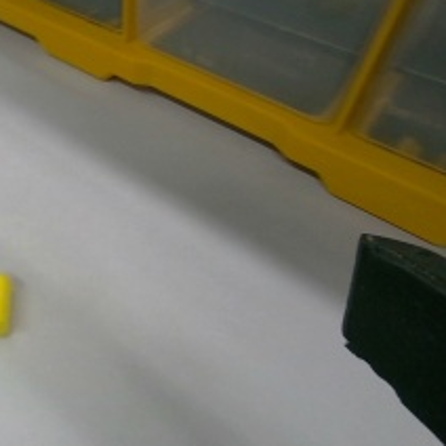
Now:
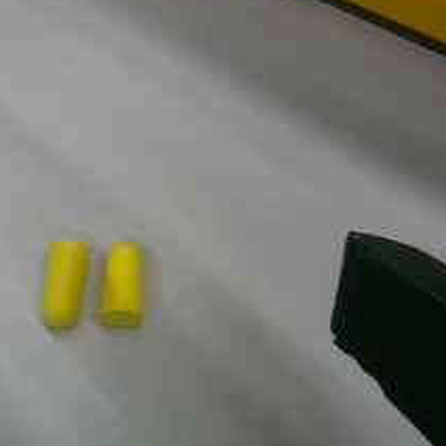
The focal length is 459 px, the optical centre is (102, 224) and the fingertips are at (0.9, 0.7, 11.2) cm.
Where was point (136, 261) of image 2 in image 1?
[7, 287]
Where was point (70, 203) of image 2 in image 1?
out of view
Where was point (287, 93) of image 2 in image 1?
[133, 164]
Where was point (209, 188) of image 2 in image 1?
[69, 234]
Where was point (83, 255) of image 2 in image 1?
out of view
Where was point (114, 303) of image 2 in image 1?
out of view
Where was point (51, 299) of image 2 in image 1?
out of view
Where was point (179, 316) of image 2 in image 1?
[40, 326]
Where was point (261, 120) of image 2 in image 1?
[113, 184]
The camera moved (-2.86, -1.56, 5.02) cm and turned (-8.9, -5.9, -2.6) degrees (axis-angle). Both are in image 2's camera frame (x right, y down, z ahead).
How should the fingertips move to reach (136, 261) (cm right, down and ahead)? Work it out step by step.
Match in image 1: (7, 287)
Lens distortion: small
Corrected for the turn = (7, 287) rotated by (8.9, 5.9, 2.6) degrees = (55, 212)
Disparity in x = 55 - 136 = -81 px
Pixels from centre = 55 - 102 = -47 px
Depth = (focal length · move right - pixels from centre · move ahead) / disparity = (459 · (-2.86) - (-47) · 5.02) / (-81) = (-1312.74 - (-235.94)) / (-81) = -1076.8 / (-81) = 13.3 cm
Right of the camera = (x - centre x) · depth / focal length = (136 - 102) · 13.3 / 459 = 1.0 cm
Down from the camera = (y - centre y) · depth / focal length = (261 - 224) · 13.3 / 459 = 1.1 cm
Offset = (right, down, depth) - fingertips = (1.0, 1.1, 13.3) - (0.9, 0.7, 11.2) = (0.1, 0.4, 2.1) cm
Would closing now pinch that exact spot? no
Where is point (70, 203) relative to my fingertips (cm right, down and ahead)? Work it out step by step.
Match in image 1: out of view, so can't triangulate
Depth by eye ≈ 15.1 cm
Right of the camera = (x - centre x) · depth / focal length = (70 - 102) · 15.1 / 459 = -1.1 cm
Down from the camera = (y - centre y) · depth / focal length = (203 - 224) · 15.1 / 459 = -0.7 cm
Offset = (right, down, depth) - fingertips = (-1.1, -0.7, 15.1) - (0.9, 0.7, 11.2) = (-2.0, -1.4, 3.9) cm
Would closing now pinch that exact spot? no
